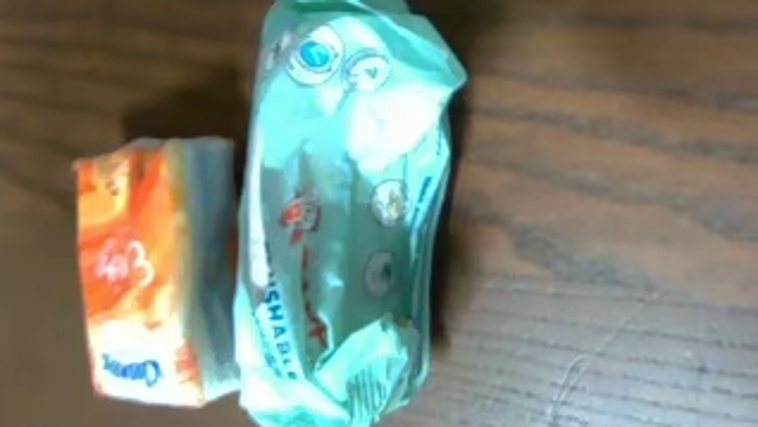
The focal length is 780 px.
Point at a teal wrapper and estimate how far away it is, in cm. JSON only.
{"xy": [346, 168], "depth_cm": 18.2}
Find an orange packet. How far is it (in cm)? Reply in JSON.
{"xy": [151, 189], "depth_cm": 21.1}
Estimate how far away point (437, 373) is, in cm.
21.1
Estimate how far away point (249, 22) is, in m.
0.232
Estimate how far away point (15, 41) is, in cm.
28.3
